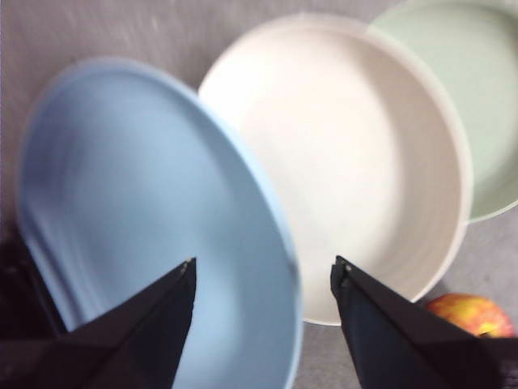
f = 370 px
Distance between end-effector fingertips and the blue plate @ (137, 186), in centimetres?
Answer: 11.1 centimeters.
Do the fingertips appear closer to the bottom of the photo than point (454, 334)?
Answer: No.
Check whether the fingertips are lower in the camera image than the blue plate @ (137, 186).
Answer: Yes.
